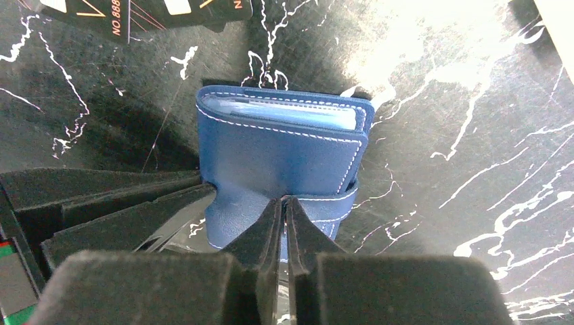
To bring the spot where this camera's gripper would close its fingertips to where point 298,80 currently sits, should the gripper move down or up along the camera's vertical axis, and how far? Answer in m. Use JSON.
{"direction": "up", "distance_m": 0.055}

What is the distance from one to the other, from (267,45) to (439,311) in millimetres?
109

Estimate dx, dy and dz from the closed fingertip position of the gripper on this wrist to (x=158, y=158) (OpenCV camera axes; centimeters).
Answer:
(-6.7, -2.3, 0.7)

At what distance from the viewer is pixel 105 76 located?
126 mm

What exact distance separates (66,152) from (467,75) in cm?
19.9

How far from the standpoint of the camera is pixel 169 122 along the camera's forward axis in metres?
0.14

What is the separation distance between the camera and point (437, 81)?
124 millimetres

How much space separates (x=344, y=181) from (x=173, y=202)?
81 mm

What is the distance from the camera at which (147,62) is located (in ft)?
0.40

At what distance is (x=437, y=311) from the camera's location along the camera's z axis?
30 millimetres

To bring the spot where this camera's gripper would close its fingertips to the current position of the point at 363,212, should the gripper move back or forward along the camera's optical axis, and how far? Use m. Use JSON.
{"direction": "forward", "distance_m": 0.032}

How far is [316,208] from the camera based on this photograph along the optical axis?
150 millimetres

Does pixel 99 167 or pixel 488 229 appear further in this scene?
pixel 488 229

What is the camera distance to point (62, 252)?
0.323ft

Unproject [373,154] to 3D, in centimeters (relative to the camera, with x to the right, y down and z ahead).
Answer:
(4.4, -0.6, 15.1)

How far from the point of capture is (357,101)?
12.7 cm

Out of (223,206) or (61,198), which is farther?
(223,206)

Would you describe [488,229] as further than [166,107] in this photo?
Yes

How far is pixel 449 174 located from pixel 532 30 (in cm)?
7.4

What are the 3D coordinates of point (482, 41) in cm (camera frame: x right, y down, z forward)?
(7.5, -4.8, 11.2)

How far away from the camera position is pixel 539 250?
0.670 ft

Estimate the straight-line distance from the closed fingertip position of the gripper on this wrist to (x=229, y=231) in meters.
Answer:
0.05

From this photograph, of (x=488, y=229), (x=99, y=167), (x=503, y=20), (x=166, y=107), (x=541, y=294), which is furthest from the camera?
(x=541, y=294)

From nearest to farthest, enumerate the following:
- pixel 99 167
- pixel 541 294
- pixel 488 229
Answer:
pixel 99 167 → pixel 488 229 → pixel 541 294

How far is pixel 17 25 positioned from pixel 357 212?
183mm

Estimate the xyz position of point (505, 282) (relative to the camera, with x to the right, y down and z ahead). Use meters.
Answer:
(0.176, 0.094, 0.234)

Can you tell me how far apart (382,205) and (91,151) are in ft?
0.54
